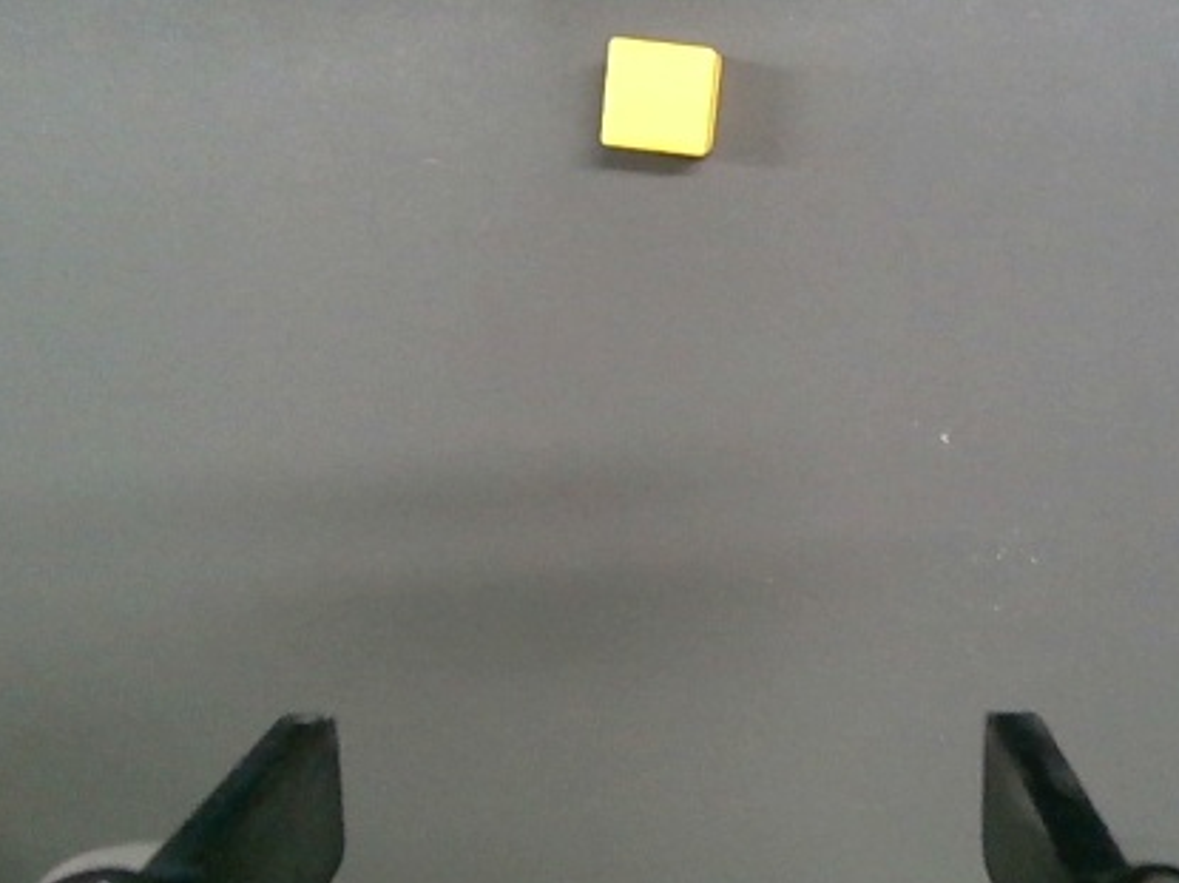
Measure the width of the block at [657, 83] from the image.
5.2 centimetres
What's the camera depth reading for the block at [657, 83]?
51.6 centimetres
